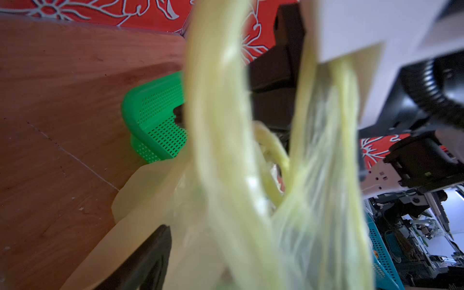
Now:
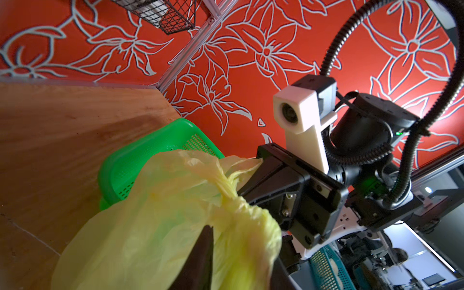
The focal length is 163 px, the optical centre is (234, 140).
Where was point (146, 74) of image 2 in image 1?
[168, 17]
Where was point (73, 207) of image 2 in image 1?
[108, 140]
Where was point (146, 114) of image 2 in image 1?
[171, 61]
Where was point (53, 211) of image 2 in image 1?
[91, 141]
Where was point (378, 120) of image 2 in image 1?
moved
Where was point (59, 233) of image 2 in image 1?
[98, 160]
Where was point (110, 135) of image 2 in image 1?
[136, 79]
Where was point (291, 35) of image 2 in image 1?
out of view
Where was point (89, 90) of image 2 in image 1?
[113, 33]
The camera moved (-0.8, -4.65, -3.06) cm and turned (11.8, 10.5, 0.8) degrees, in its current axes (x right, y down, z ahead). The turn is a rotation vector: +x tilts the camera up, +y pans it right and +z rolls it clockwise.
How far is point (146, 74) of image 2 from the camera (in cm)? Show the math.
In image 1: (168, 17)
Lens distortion: small, but non-square pixels can throw off triangulation
Depth ≈ 64.0 cm
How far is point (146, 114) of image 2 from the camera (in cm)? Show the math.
In image 1: (171, 61)
Lens distortion: small, but non-square pixels can throw off triangulation
Depth ≈ 56.1 cm
